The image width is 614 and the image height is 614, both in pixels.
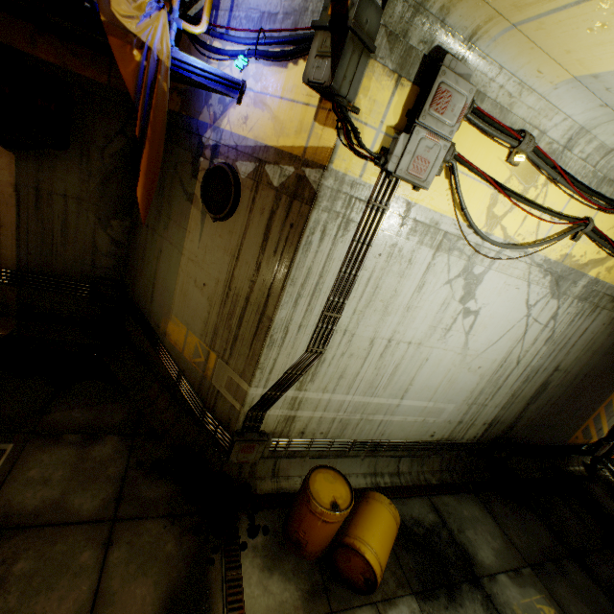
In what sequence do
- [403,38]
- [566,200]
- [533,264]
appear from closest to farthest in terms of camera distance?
[403,38] < [566,200] < [533,264]

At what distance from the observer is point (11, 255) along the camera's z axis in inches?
238

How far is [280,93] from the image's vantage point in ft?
12.5

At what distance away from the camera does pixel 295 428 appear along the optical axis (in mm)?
5520

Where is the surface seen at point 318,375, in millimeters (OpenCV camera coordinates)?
(182, 1129, 5055)

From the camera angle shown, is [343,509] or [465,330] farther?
[465,330]

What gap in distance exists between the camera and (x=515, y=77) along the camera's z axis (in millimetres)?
3545

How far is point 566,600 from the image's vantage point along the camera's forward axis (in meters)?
5.72

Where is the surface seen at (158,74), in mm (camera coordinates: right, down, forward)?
(-1817, -2852, 3764)

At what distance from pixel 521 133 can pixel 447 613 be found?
23.3 feet

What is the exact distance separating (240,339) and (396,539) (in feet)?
15.4

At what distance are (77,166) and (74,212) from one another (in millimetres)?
869

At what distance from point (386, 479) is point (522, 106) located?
6970 mm

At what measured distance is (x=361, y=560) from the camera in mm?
4461

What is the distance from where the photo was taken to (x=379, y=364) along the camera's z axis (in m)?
5.32

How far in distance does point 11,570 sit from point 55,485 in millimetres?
1036

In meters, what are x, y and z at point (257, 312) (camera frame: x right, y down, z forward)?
(-0.72, 0.08, 4.49)

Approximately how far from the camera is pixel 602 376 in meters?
7.75

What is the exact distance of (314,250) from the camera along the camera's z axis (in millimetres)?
3992

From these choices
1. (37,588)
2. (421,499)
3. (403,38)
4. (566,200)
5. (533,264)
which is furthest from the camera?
(421,499)

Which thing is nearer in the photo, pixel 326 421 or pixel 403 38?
pixel 403 38

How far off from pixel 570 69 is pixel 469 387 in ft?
17.3

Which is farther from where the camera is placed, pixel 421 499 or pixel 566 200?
pixel 421 499
